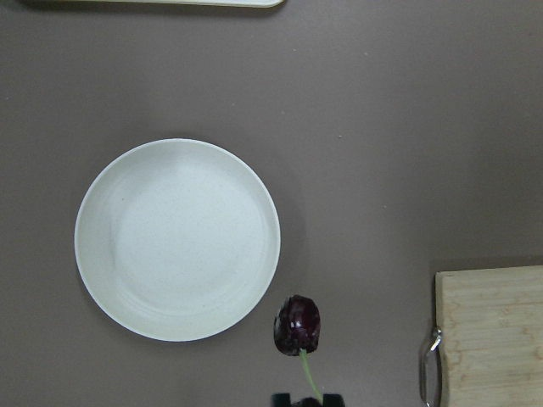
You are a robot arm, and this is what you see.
**Range to the dark red cherry at column 299, row 325?**
18.4 centimetres

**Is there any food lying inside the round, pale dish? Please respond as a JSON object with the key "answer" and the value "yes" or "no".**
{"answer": "no"}

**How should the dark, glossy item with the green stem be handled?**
It should be gripped gently so that it is not crushed or its stem broken.

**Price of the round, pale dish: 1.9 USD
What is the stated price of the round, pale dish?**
The stated price of the dish is 1.9 USD.

**Kindly provide the distance between the surface at column 120, row 123 and the surface at column 472, row 246.**
40.8 centimetres

**What's the spatial distance between the dark red cherry at column 299, row 325 and the round cream-white plate at column 178, row 238?**
25.1 centimetres

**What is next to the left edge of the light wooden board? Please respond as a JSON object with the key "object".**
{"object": "metal handle"}

